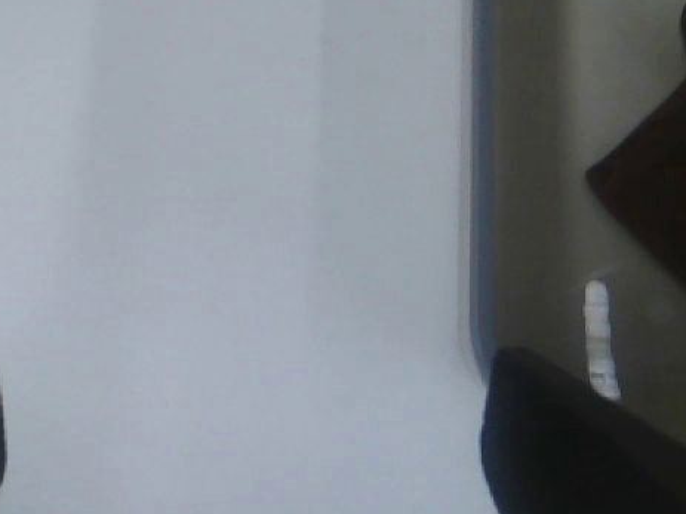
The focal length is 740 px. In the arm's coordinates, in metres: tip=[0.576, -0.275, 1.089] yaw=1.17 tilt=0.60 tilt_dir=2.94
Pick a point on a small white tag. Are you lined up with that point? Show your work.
Small white tag: at (600, 332)
Going straight down, the gripper lands at: (298, 393)
Gap right in the picture ≈ 0.175 m
Gap up in the picture ≈ 0.036 m
Picture right, in the arm's axes = (cos(yaw), sin(yaw)) = (cos(1.17), sin(1.17)) = (0.390, 0.921)
Picture up, in the arm's axes = (-sin(yaw), cos(yaw)) = (-0.921, 0.390)
Move = gap right × picture right + gap up × picture up = 0.175 × (0.390, 0.921) + 0.036 × (-0.921, 0.390) = (0.035, 0.175) m
New position = tip + move = (0.576, -0.275) + (0.035, 0.175) = (0.611, -0.100) m
Distance to move = √(0.035² + 0.175²) = 0.178 m
Lined up (within 0.02 m)? 0.178 ≥ 0.02, so no
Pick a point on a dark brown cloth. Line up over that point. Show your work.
Dark brown cloth: at (660, 184)
Going straight down, the gripper lands at: (298, 393)
Gap right in the picture ≈ 0.215 m
Gap up in the picture ≈ 0.123 m
Picture right, in the arm's axes = (cos(yaw), sin(yaw)) = (cos(1.17), sin(1.17)) = (0.390, 0.921)
Picture up, in the arm's axes = (-sin(yaw), cos(yaw)) = (-0.921, 0.390)
Move = gap right × picture right + gap up × picture up = 0.215 × (0.390, 0.921) + 0.123 × (-0.921, 0.390) = (-0.029, 0.246) m
New position = tip + move = (0.576, -0.275) + (-0.029, 0.246) = (0.547, -0.029) m
Distance to move = √((-0.029)² + 0.246²) = 0.248 m
Lined up to begin with (within 0.02 m)? 0.248 ≥ 0.02, so no
